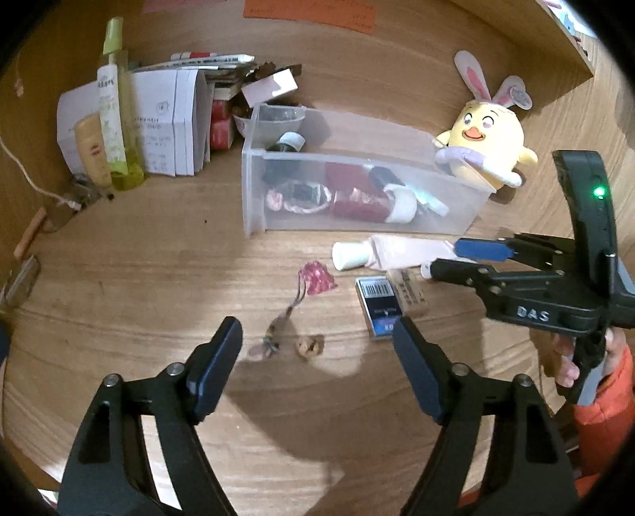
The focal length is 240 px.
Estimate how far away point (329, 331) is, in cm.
15.6
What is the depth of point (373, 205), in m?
0.209
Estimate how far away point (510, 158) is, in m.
0.292
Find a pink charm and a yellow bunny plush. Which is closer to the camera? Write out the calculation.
Pink charm: at (318, 280), depth ~ 18.0 cm
Yellow bunny plush: at (486, 137), depth ~ 29.8 cm
Compare the depths: 18.0 < 29.8
Answer: pink charm
